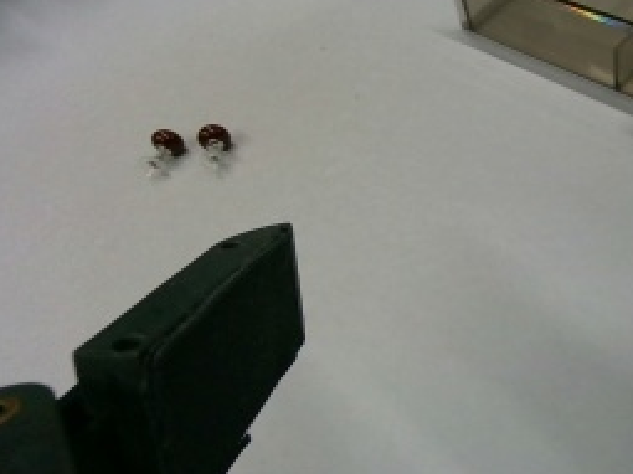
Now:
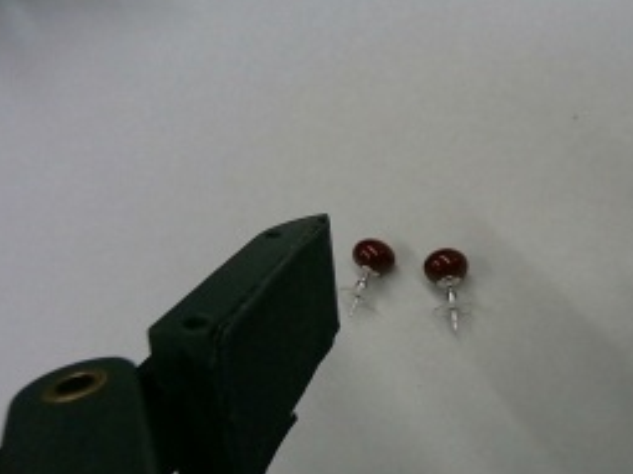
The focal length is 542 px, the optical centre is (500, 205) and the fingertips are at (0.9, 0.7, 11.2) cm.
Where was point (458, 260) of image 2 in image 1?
[221, 131]
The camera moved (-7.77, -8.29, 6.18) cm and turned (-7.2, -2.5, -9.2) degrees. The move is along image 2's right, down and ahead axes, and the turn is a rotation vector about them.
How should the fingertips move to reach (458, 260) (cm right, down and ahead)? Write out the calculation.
Match in image 1: (221, 131)
Lens distortion: small
Without the rotation = (221, 131) rotated by (7.2, 2.5, 9.2) degrees = (263, 20)
Parallax in y = 20 - 260 = -240 px
Pixels from centre = 20 - 205 = -185 px
Depth = (focal length · move down - pixels from centre · move ahead) / parallax = (542 · (-8.29) - (-185) · 6.18) / (-240) = (-4493.18 - (-1143.3)) / (-240) = -3349.88 / (-240) = 14.0 cm
Right of the camera = (x - centre x) · depth / focal length = (458 - 500) · 14.0 / 542 = -1.1 cm
Down from the camera = (y - centre y) · depth / focal length = (260 - 205) · 14.0 / 542 = 1.4 cm
From the fingertips = (right, down, depth) - fingertips = (-1.1, 1.4, 14.0) - (0.9, 0.7, 11.2) = (-2.0, 0.7, 2.8) cm
Is that point where the fingertips would close? no
